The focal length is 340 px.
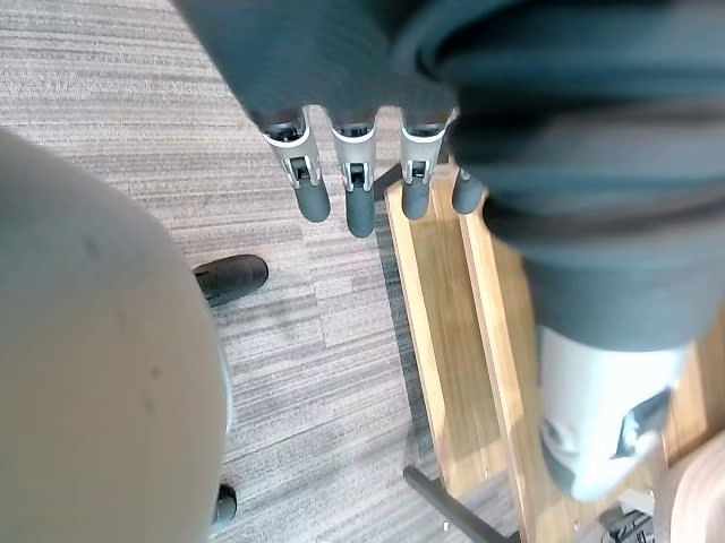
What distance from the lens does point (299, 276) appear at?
1.870 feet

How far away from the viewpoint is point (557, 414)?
0.276ft

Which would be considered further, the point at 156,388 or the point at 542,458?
the point at 542,458

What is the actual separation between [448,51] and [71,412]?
11.0 cm

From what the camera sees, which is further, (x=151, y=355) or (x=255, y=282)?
(x=255, y=282)

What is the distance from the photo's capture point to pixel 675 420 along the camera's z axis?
0.255m

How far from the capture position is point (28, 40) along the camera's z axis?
42.4 cm

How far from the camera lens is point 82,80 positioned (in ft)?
1.474

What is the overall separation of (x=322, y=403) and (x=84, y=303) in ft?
1.712

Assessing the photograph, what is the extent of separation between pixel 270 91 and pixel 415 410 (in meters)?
0.665

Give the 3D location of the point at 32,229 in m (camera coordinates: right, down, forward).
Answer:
(-0.090, -0.014, 0.090)

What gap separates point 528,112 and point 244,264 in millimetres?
508

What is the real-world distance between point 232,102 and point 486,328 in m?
0.503

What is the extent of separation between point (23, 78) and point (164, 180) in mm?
194

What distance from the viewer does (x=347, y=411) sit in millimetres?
597

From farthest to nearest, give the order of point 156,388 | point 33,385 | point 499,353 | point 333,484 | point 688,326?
1. point 333,484
2. point 499,353
3. point 156,388
4. point 33,385
5. point 688,326

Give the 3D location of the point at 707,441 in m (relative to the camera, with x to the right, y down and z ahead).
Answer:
(0.262, 0.126, 0.265)

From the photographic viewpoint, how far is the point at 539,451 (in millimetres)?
414

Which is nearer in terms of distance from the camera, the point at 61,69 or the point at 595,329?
the point at 595,329

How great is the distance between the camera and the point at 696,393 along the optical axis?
26.6 centimetres

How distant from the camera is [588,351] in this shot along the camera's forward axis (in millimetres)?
71

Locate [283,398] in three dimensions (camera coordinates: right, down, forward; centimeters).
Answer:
(-14.2, 18.9, 54.9)

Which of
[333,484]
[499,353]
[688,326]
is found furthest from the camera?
[333,484]
